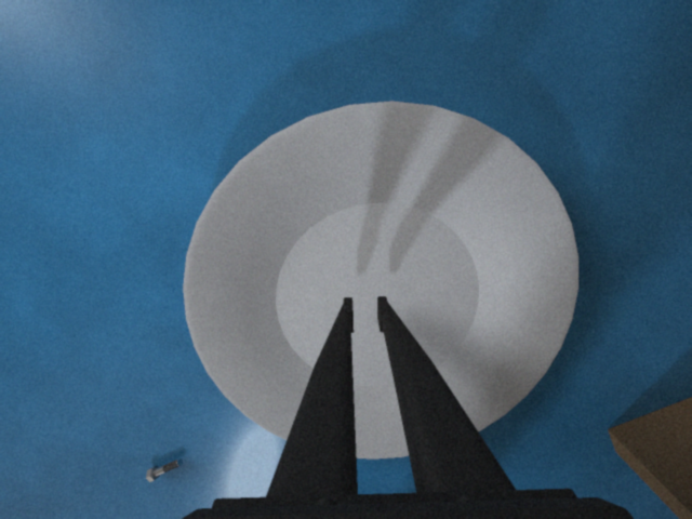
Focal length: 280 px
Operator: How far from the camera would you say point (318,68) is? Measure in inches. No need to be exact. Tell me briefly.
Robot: 6 inches or so.
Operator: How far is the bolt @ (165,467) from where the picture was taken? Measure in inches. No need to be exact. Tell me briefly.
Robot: 9 inches.
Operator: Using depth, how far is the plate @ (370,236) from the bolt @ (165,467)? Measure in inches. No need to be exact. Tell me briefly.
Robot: Estimated: 10 inches.
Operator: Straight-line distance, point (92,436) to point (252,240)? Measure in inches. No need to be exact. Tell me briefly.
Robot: Somewhere around 9 inches.
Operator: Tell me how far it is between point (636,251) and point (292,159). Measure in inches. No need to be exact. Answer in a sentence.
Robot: I get 9 inches.
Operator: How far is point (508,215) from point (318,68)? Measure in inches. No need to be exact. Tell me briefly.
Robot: Roughly 5 inches.
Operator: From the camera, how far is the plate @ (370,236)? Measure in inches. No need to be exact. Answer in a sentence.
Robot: It's 7 inches away.
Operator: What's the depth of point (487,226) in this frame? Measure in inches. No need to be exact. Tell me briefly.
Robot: Close to 7 inches.
